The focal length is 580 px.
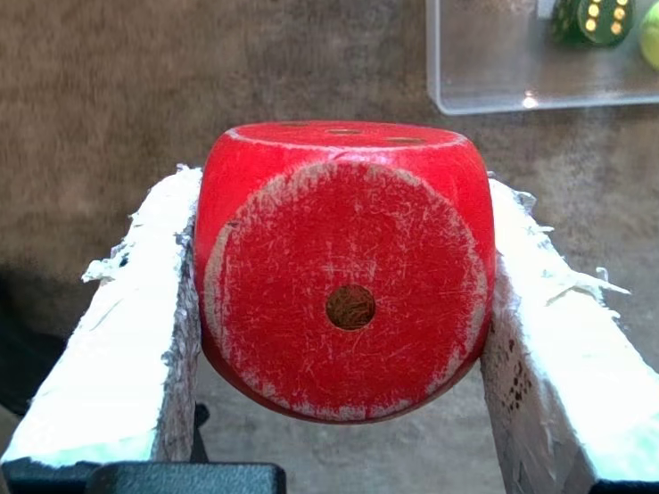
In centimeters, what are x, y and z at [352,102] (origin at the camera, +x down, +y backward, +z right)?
(-13.5, -53.8, 2.0)

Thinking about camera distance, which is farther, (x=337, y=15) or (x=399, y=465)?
(x=399, y=465)

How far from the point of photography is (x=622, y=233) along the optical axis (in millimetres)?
583

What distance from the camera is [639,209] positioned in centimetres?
57.9

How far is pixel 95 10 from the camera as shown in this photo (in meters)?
0.505

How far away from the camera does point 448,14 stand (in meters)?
0.522

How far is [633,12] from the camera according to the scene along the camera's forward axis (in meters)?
0.482

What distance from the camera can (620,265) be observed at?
23.26 inches

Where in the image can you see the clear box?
(488,69)

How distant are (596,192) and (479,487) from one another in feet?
1.088

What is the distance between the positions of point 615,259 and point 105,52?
0.532 meters

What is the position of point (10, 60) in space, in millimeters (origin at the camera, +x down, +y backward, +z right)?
(-176, -510, -301)

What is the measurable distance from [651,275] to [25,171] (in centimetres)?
62.5

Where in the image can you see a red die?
[345, 270]

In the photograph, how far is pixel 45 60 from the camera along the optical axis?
1.679 ft

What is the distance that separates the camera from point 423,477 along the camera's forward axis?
2.072ft

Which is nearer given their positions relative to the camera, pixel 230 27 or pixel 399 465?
pixel 230 27

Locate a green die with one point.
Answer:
(591, 13)

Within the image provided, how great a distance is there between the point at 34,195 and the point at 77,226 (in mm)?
51
